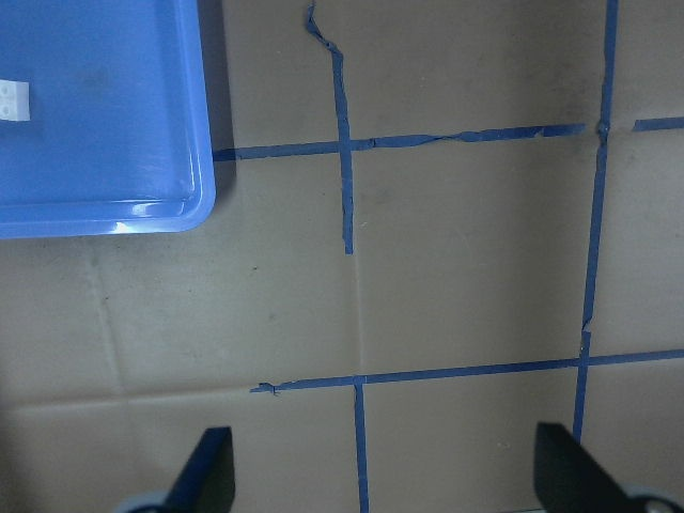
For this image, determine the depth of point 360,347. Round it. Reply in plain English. Judging by eye, point 360,347 is 51 centimeters from the camera.
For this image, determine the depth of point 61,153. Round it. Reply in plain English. Judging by eye, point 61,153 is 44 centimeters from the camera.
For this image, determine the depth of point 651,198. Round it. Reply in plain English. Judging by eye, point 651,198 is 47 centimeters from the camera.
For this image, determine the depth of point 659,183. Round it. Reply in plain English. Judging by eye, point 659,183 is 47 centimeters from the camera.
